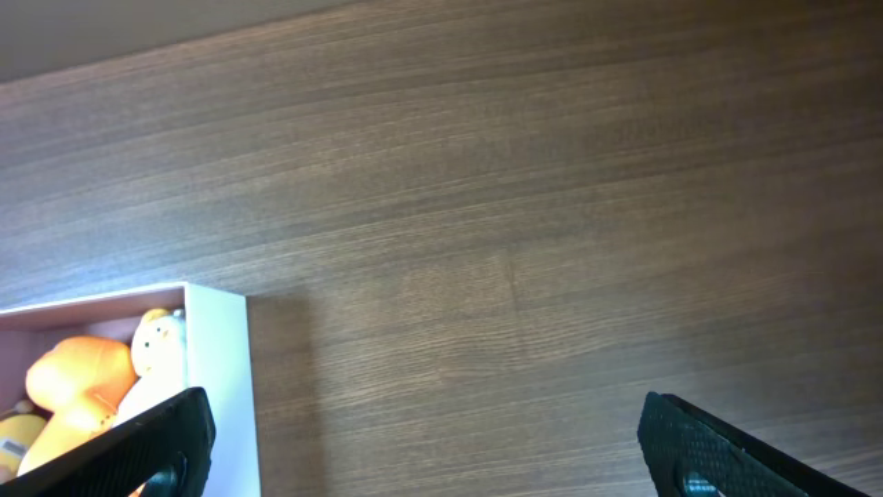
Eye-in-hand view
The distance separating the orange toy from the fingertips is 356 mm.
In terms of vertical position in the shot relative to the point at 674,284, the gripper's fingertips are further down.
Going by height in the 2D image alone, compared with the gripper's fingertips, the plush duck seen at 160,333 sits higher.
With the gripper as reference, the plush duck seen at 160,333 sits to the left.
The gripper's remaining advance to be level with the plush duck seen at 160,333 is 218 mm.
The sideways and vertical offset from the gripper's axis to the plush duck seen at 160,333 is 221 mm left and 137 mm down.
